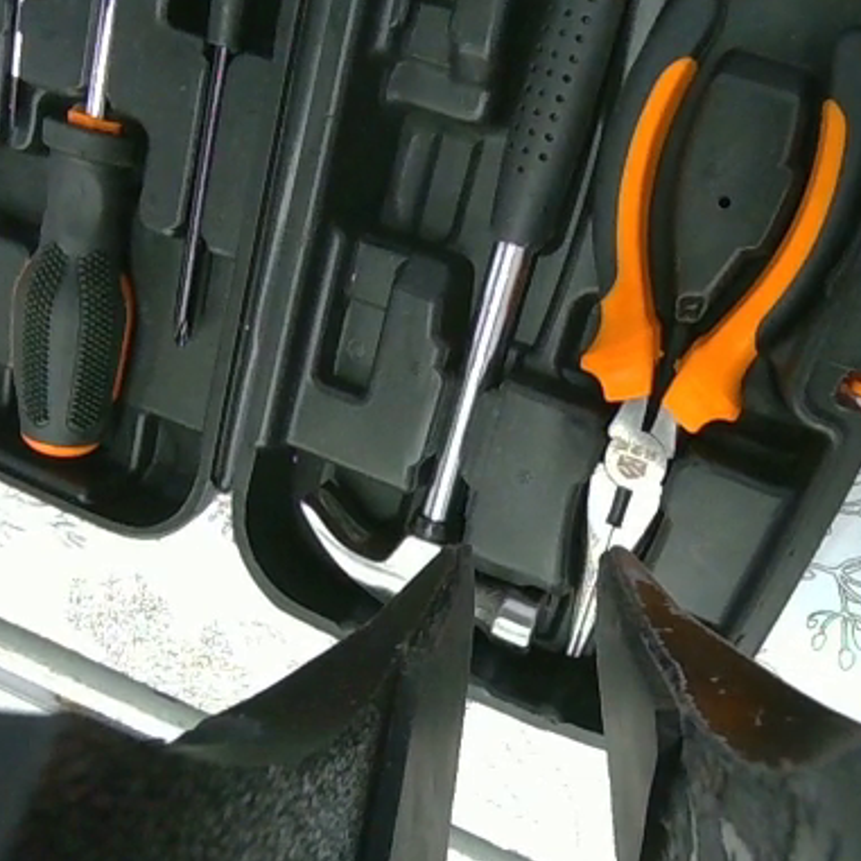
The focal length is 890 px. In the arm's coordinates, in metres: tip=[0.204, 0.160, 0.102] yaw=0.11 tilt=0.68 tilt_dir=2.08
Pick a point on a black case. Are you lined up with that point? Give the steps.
Black case: pixel (396, 16)
Spot straight below the gripper: (626, 454)
Error right in the image ≈ -0.054 m
Error up in the image ≈ 0.103 m
Image right, in the arm's axes = (cos(yaw), sin(yaw)) = (cos(0.11), sin(0.11)) = (0.994, 0.110)
Image up, in the arm's axes = (-sin(yaw), cos(yaw)) = (-0.110, 0.994)
Move = error right · image right + error up · image up = -0.054 · (0.994, 0.110) + 0.103 · (-0.110, 0.994) = (-0.065, 0.096) m
Goal = tip + move = (0.204, 0.160) + (-0.065, 0.096) = (0.139, 0.256) m
Distance to move = √((-0.065)² + 0.096²) = 0.116 m
Lined up (within 0.02 m)? 0.116 ≥ 0.02, so no
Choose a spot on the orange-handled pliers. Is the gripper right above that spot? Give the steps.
Orange-handled pliers: pixel (688, 394)
Spot straight below the gripper: (626, 454)
Error right in the image ≈ 0.015 m
Error up in the image ≈ 0.016 m
Image right, in the arm's axes = (cos(yaw), sin(yaw)) = (cos(0.11), sin(0.11)) = (0.994, 0.110)
Image up, in the arm's axes = (-sin(yaw), cos(yaw)) = (-0.110, 0.994)
Move = error right · image right + error up · image up = 0.015 · (0.994, 0.110) + 0.016 · (-0.110, 0.994) = (0.013, 0.018) m
Goal = tip + move = (0.204, 0.160) + (0.013, 0.018) = (0.217, 0.178) m
Distance to move = √(0.013² + 0.018²) = 0.022 m
Lined up (within 0.02 m)? 0.022 ≥ 0.02, so no
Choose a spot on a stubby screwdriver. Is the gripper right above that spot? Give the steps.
Stubby screwdriver: pixel (73, 292)
Spot straight below the gripper: (626, 454)
Error right in the image ≈ -0.152 m
Error up in the image ≈ 0.038 m
Image right, in the arm's axes = (cos(yaw), sin(yaw)) = (cos(0.11), sin(0.11)) = (0.994, 0.110)
Image up, in the arm's axes = (-sin(yaw), cos(yaw)) = (-0.110, 0.994)
Move = error right · image right + error up · image up = -0.152 · (0.994, 0.110) + 0.038 · (-0.110, 0.994) = (-0.155, 0.021) m
Goal = tip + move = (0.204, 0.160) + (-0.155, 0.021) = (0.049, 0.181) m
Distance to move = √((-0.155)² + 0.021²) = 0.156 m
Lined up (within 0.02 m)? 0.156 ≥ 0.02, so no
